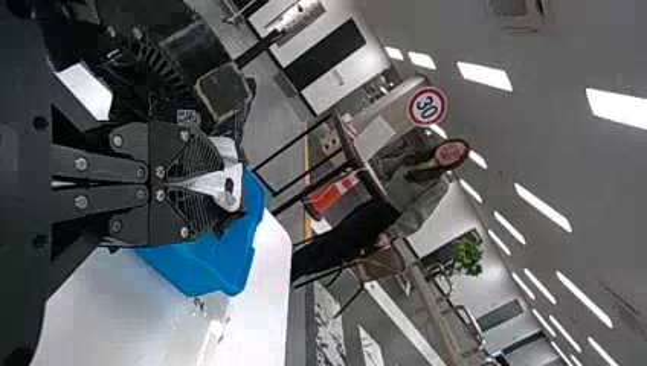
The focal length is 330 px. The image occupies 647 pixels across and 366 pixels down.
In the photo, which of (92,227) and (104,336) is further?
(104,336)

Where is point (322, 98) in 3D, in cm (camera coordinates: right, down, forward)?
(-13.2, -183.3, 729.7)

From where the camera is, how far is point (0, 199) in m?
0.097

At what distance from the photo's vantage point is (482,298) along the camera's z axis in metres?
8.868

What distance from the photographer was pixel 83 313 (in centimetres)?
31.6

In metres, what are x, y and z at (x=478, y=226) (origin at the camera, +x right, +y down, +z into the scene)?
(3.883, 1.169, 8.570)

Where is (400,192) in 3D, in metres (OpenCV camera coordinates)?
(0.490, 0.078, 2.264)

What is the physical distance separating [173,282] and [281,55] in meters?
7.175

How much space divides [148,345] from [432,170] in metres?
2.066

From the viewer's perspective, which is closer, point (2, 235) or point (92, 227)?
point (2, 235)

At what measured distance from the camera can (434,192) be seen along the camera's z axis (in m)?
2.174

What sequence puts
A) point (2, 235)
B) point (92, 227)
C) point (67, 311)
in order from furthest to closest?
1. point (67, 311)
2. point (92, 227)
3. point (2, 235)

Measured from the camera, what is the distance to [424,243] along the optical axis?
8562mm

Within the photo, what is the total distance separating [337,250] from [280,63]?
5774 millimetres

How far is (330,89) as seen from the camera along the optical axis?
7279 mm

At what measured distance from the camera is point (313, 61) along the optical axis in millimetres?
7060

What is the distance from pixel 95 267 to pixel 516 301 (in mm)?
10601

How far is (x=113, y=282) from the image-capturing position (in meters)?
0.360

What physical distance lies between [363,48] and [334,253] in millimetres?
6158

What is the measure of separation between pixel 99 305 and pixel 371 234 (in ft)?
6.147

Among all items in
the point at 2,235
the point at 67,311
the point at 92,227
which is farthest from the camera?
the point at 67,311

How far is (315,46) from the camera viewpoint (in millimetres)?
7028
